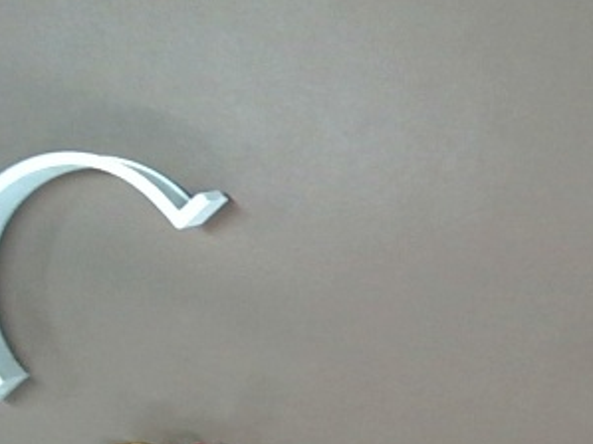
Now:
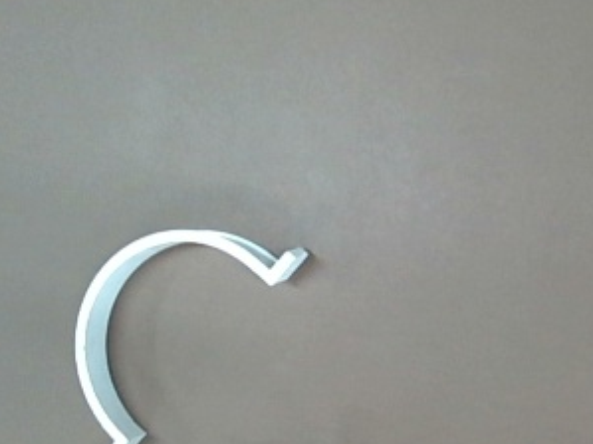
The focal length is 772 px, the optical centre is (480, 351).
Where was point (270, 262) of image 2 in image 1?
[181, 203]
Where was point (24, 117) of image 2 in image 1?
out of view
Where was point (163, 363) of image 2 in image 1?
[54, 300]
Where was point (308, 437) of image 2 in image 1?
[206, 401]
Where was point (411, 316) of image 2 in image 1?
[333, 283]
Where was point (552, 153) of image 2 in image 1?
[510, 123]
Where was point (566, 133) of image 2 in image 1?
[528, 102]
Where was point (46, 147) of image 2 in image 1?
out of view
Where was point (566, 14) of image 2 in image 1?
out of view
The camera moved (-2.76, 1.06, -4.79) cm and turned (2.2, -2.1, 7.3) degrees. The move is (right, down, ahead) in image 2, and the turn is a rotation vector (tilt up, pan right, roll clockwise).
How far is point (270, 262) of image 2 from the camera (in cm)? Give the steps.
Same point in image 1: (181, 203)
Lens distortion: small
Without the rotation = (181, 203) rotated by (-2.2, 2.1, -7.3) degrees = (200, 272)
Parallax in x = 200 - 270 = -70 px
Pixels from centre = 200 - 480 = -280 px
Depth = (focal length * move right - pixels from centre * move ahead) / parallax = (772 * (-2.76) - (-280) * (-4.79)) / (-70) = (-2130.72 - 1341.2) / (-70) = -3471.92 / (-70) = 49.6 cm
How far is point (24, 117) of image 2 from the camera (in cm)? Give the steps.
Same point in image 1: out of view, so can't triangulate
Depth by eye: about 51.8 cm
